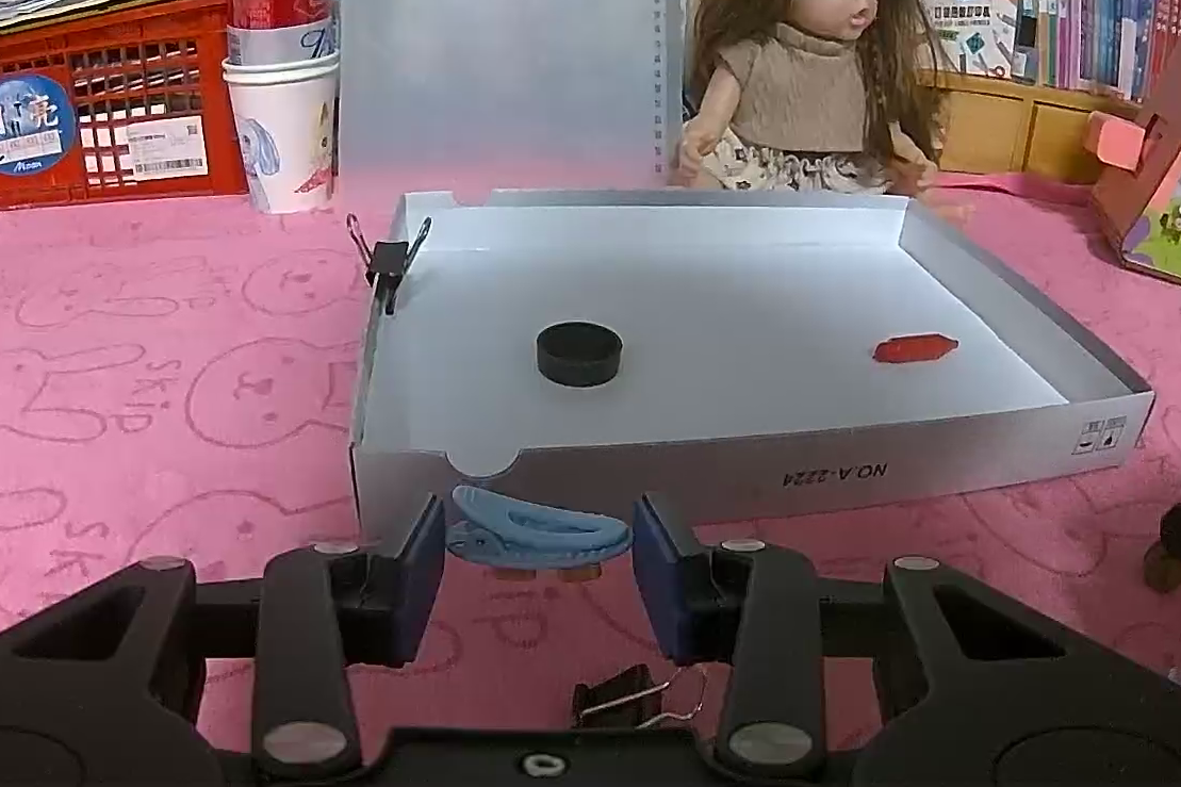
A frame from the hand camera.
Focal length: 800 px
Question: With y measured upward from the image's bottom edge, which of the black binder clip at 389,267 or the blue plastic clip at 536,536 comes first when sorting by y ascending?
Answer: the blue plastic clip

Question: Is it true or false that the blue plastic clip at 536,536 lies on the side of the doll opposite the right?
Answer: true

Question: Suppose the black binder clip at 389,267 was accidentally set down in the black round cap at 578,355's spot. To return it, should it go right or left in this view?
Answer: left

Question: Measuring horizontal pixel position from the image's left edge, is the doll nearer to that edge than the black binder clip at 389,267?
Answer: no

